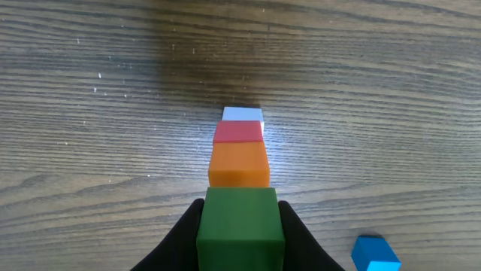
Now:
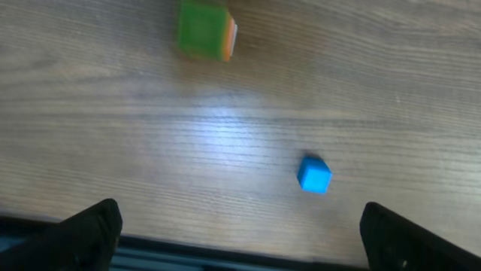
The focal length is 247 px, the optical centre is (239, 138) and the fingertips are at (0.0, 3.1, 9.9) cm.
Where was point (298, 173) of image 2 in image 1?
[353, 254]
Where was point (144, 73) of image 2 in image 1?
[152, 174]
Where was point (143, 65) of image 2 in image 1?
[149, 166]
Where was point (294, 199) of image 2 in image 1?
out of view
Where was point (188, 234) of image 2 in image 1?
out of view
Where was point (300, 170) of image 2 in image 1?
[354, 250]
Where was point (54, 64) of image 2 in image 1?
[45, 179]
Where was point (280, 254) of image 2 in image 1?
out of view
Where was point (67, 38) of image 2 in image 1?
[53, 151]
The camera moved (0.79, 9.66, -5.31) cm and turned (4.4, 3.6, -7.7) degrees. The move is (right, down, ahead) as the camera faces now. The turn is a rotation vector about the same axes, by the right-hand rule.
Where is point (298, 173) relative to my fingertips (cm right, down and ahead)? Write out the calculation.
Same point in image 1: (353, 254)
Lens distortion: small
Corrected for the turn = (353, 254) rotated by (-4.4, -3.6, 7.7) degrees = (321, 288)
Shift in y = 288 - 173 = 115 px
Pixels from centre = 288 - 138 = 150 px
Depth = (focal length · move down - pixels from centre · move ahead) / shift = (247 · 9.66 - 150 · (-5.31)) / 115 = (2386.02 - (-796.5)) / 115 = 3182.52 / 115 = 27.7 cm
Right of the camera = (x - centre x) · depth / focal length = (298 - 239) · 27.7 / 247 = 6.6 cm
Down from the camera = (y - centre y) · depth / focal length = (173 - 138) · 27.7 / 247 = 3.9 cm
Offset = (right, down, depth) - fingertips = (6.6, 3.9, 27.7) - (0.0, 3.1, 9.9) = (6.6, 0.8, 17.8) cm
If I closed now, would that point be between the fingertips? no
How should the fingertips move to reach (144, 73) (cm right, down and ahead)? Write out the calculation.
Same point in image 1: (152, 174)
Lens distortion: small
Corrected for the turn = (152, 174) rotated by (-4.4, -3.6, 7.7) degrees = (127, 181)
Shift in y = 181 - 73 = 108 px
Pixels from centre = 181 - 138 = 43 px
Depth = (focal length · move down - pixels from centre · move ahead) / shift = (247 · 9.66 - 43 · (-5.31)) / 108 = (2386.02 - (-228.33)) / 108 = 2614.35 / 108 = 24.2 cm
Right of the camera = (x - centre x) · depth / focal length = (144 - 239) · 24.2 / 247 = -9.3 cm
Down from the camera = (y - centre y) · depth / focal length = (73 - 138) · 24.2 / 247 = -6.4 cm
Offset = (right, down, depth) - fingertips = (-9.3, -6.4, 24.2) - (0.0, 3.1, 9.9) = (-9.3, -9.5, 14.3) cm
If I closed now, would that point be between the fingertips? no
